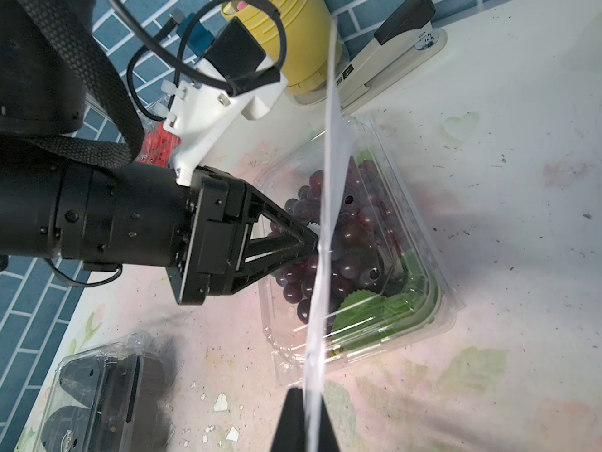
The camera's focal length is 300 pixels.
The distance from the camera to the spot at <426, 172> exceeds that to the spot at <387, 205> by 8 centimeters.
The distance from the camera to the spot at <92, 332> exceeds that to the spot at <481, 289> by 30 centimeters.
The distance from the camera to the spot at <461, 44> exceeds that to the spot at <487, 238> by 10 centimeters.
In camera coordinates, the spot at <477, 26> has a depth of 37 centimeters.
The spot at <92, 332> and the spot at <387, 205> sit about 59 centimeters from each other.
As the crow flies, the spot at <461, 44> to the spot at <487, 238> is 24 centimeters.
